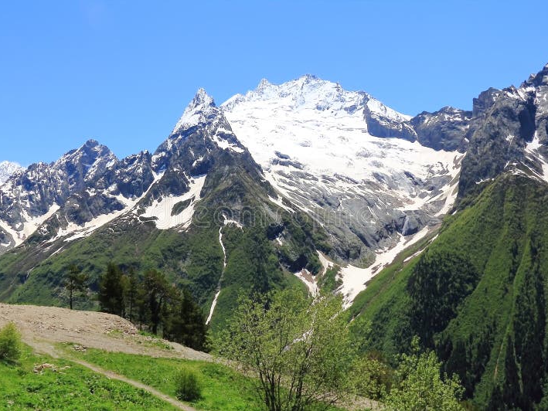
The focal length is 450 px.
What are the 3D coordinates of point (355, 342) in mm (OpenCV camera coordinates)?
(6436, 10939, 35789)

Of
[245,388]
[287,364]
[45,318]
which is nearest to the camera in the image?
[287,364]

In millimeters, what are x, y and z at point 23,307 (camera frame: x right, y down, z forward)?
(-38600, 15885, 68857)

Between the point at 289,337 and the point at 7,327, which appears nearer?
the point at 289,337

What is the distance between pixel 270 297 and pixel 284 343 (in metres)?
3.68

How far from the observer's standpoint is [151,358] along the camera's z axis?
55934 mm

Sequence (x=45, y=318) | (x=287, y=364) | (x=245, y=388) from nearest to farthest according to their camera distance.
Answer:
(x=287, y=364) < (x=245, y=388) < (x=45, y=318)

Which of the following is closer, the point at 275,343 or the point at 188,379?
the point at 275,343

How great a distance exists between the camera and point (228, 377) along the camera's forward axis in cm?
5113

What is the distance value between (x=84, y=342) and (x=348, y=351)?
126 ft

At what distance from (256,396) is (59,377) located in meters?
17.0

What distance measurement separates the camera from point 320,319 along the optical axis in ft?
111

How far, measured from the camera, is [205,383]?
48.1m

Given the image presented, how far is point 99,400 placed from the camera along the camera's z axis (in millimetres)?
33686

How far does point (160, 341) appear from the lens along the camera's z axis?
6688 cm

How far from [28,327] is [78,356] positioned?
12243mm

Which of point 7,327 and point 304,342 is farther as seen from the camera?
point 7,327

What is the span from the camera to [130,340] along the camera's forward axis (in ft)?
209

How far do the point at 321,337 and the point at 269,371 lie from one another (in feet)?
16.4

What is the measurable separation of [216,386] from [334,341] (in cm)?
1981

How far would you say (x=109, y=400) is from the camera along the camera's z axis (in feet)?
114

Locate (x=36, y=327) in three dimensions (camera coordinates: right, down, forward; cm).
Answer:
(-3165, 1643, 5960)

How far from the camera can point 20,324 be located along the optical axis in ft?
193
